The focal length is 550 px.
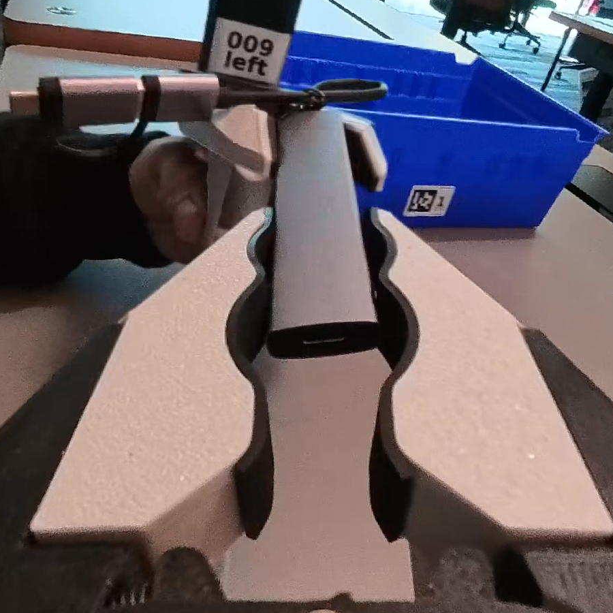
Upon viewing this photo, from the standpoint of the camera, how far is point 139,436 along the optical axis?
7.6 centimetres

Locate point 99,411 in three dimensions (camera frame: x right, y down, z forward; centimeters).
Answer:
(-2.9, 1.4, 8.0)

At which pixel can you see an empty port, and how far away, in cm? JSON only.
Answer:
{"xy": [320, 342], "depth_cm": 10.4}

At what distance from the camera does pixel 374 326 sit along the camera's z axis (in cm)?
10.2

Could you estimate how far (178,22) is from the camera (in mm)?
769

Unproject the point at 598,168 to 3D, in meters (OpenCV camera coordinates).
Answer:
(0.374, -0.180, 0.678)

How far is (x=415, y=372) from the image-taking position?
0.278ft

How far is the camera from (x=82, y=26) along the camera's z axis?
0.662 meters

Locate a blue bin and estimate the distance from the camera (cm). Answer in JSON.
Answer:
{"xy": [447, 148], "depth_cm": 41.0}

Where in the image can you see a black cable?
(348, 90)

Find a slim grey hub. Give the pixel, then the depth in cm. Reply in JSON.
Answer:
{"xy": [317, 261], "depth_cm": 11.4}

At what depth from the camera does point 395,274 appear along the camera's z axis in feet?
0.345

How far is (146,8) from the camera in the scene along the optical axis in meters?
0.801

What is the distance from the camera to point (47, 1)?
729 mm
